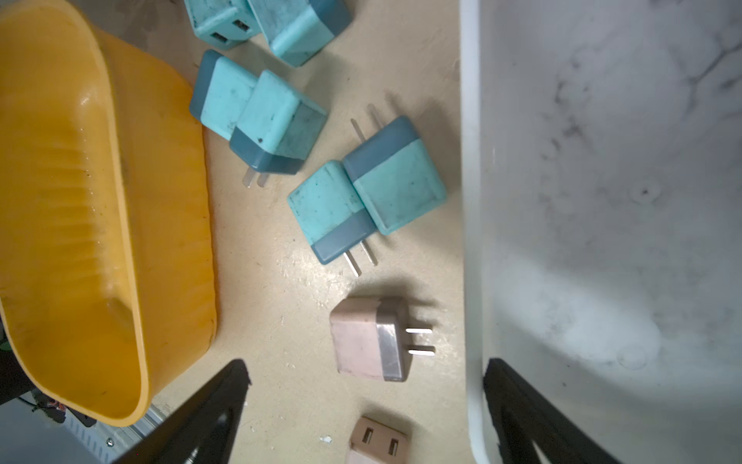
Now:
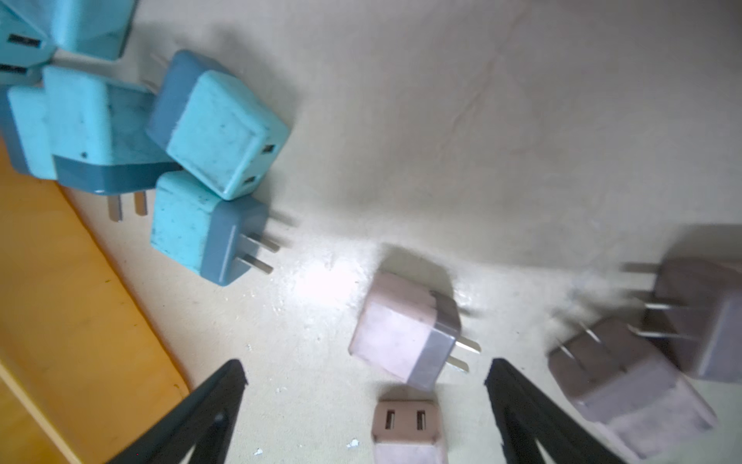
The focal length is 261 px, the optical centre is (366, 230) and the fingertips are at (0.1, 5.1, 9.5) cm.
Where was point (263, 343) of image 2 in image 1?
[295, 323]
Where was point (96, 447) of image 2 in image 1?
[154, 344]
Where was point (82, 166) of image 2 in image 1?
[255, 146]
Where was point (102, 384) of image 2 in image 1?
[174, 297]
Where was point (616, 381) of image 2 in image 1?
out of view
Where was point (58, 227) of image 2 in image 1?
[191, 159]
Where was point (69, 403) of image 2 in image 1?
[153, 302]
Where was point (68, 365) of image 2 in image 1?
[162, 273]
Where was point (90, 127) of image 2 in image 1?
[274, 125]
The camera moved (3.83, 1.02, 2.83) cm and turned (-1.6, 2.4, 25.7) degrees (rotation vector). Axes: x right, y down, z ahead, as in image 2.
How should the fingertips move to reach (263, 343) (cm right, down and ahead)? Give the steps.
Match in image 1: (295, 323)
Lens distortion: small
Corrected for the turn = (295, 323) rotated by (1.6, -2.4, -25.7) degrees = (330, 340)
Shift in x = 330 - 263 = 67 px
Pixels from centre = 330 - 366 = -36 px
Depth = (focal length * move right - pixels from centre * move ahead) / shift = (261 * 3.83 - (-36) * 2.83) / 67 = (999.63 - (-101.88)) / 67 = 1101.51 / 67 = 16.4 cm
Right of the camera ~ -6.5 cm
Down from the camera ~ 6.6 cm
Offset = (right, down, depth) - fingertips = (-6.5, 6.6, 16.4) - (0.1, 5.1, 9.5) = (-6.6, 1.5, 6.9) cm
Between the fingers? no
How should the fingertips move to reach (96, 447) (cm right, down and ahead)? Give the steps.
Match in image 1: (154, 344)
Lens distortion: small
Corrected for the turn = (154, 344) rotated by (1.6, -2.4, -25.7) degrees = (210, 423)
Shift in x = 210 - 96 = 114 px
Pixels from centre = 210 - 366 = -156 px
Depth = (focal length * move right - pixels from centre * move ahead) / shift = (261 * 3.83 - (-156) * 2.83) / 114 = (999.63 - (-441.48)) / 114 = 1441.11 / 114 = 12.6 cm
Right of the camera ~ -13.1 cm
Down from the camera ~ 9.8 cm
Offset = (right, down, depth) - fingertips = (-13.1, 9.8, 12.6) - (0.1, 5.1, 9.5) = (-13.2, 4.7, 3.1) cm
Between the fingers? no
